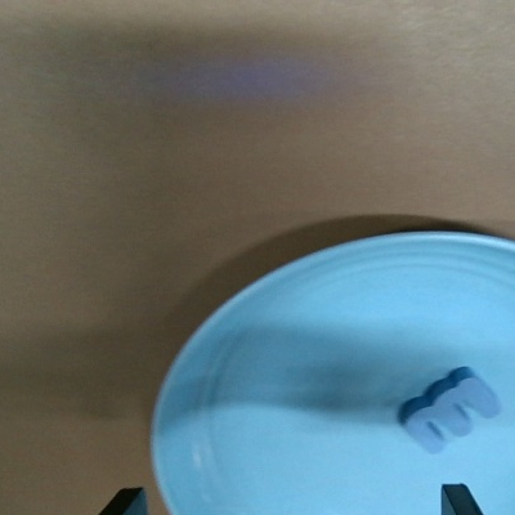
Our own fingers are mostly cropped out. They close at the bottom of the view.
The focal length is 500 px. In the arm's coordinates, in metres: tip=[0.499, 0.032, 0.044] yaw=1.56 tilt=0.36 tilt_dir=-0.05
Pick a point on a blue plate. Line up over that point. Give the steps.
Blue plate: at (301, 388)
Going straight down, the gripper lands at: (302, 409)
Offset right in the image ≈ 0.000 m
Offset up in the image ≈ 0.010 m
Image right, in the arm's axes = (cos(yaw), sin(yaw)) = (cos(1.56), sin(1.56)) = (0.011, 1.000)
Image up, in the arm's axes = (-sin(yaw), cos(yaw)) = (-1.000, 0.011)
Move = offset right × image right + offset up × image up = 0.000 × (0.011, 1.000) + 0.010 × (-1.000, 0.011) = (-0.010, 0.000) m
New position = tip + move = (0.499, 0.032) + (-0.010, 0.000) = (0.489, 0.032) m
Distance to move = √((-0.010)² + 0.000²) = 0.010 m
Lined up already (within 0.02 m)? 0.010 < 0.02, so yes
